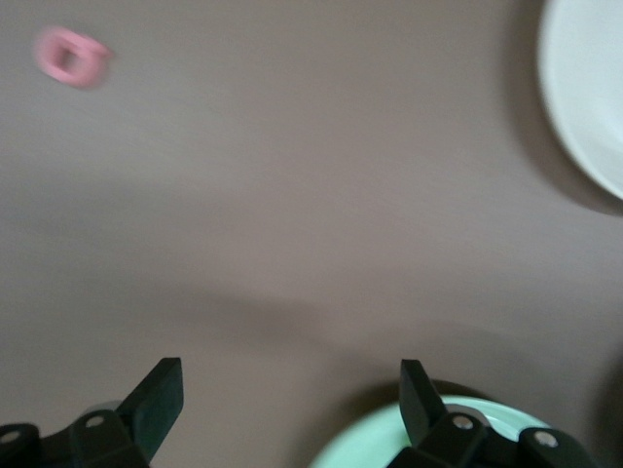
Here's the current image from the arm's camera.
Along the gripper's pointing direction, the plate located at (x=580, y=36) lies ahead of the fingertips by 0.08 metres.
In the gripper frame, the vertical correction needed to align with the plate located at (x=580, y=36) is 0.18 metres up.
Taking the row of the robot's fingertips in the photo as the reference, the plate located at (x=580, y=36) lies above it.
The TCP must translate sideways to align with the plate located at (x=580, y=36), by 0.17 metres right.
